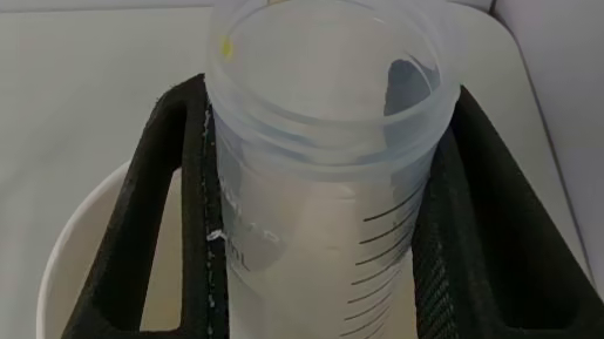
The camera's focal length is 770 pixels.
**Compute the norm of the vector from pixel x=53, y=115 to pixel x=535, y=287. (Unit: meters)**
Somewhere around 0.222 m.

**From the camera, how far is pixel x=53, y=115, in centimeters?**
Roughly 27.7 cm from the viewpoint.

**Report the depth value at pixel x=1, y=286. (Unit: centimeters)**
Around 23.7 cm.

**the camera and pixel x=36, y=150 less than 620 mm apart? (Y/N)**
Y.

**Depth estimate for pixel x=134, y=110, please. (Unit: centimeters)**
Roughly 27.9 cm from the viewpoint.

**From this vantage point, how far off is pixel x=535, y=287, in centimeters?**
Its depth is about 9.3 cm.

